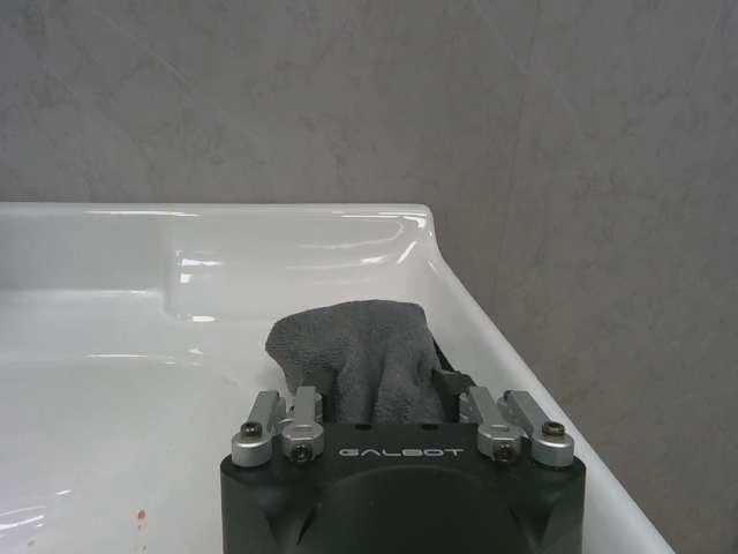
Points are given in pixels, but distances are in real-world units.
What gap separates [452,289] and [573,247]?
0.21 m

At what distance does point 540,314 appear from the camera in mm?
476

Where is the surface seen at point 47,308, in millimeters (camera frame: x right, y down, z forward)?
(-245, 22, 346)

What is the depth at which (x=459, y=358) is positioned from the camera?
265 mm

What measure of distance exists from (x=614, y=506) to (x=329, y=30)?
351 millimetres

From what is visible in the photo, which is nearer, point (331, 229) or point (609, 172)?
point (331, 229)

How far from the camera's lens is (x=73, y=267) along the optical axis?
363 millimetres

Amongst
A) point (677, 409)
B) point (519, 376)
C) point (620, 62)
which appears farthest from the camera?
point (677, 409)

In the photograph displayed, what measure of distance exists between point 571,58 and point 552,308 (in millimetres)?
240

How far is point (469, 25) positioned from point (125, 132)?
28.7cm

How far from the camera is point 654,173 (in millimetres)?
430

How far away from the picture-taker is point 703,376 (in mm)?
541

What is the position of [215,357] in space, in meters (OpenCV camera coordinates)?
(-0.099, 0.051, 0.301)

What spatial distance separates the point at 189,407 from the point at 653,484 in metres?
0.63

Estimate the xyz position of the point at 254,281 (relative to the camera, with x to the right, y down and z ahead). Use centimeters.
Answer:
(-8.7, 0.0, 35.7)

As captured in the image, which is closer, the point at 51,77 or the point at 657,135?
the point at 51,77

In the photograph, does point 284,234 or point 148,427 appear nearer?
point 148,427

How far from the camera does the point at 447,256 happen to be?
0.44 m

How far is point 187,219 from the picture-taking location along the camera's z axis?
1.206 ft

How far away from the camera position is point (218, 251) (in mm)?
364

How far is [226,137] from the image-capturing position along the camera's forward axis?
1.202 feet

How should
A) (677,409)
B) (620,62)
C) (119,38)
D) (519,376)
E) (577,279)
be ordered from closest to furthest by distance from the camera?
(519,376), (119,38), (620,62), (577,279), (677,409)

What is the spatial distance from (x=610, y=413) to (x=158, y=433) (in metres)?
0.51
